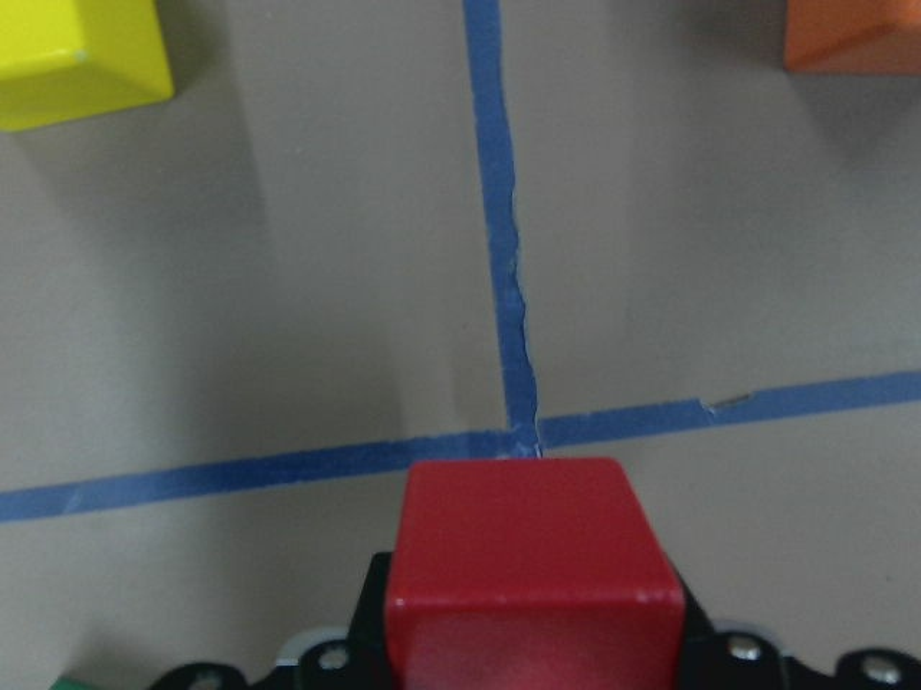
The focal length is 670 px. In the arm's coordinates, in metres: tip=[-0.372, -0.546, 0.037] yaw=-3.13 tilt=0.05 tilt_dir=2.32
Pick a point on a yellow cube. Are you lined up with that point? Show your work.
Yellow cube: at (78, 58)
Spot straight below the gripper: (516, 586)
Gap right in the picture ~ -0.089 m
Gap up in the picture ~ 0.122 m
Picture right, in the arm's axes = (cos(yaw), sin(yaw)) = (cos(-3.13), sin(-3.13)) = (-1.000, -0.012)
Picture up, in the arm's axes = (-sin(yaw), cos(yaw)) = (0.012, -1.000)
Move = gap right * picture right + gap up * picture up = -0.089 * (-1.000, -0.012) + 0.122 * (0.012, -1.000) = (0.090, -0.121) m
Goal = tip + move = (-0.372, -0.546) + (0.090, -0.121) = (-0.282, -0.667) m
Distance to move = sqrt(0.090**2 + (-0.121)**2) = 0.151 m
Lined up (within 0.02 m)? 0.151 >= 0.02, so no
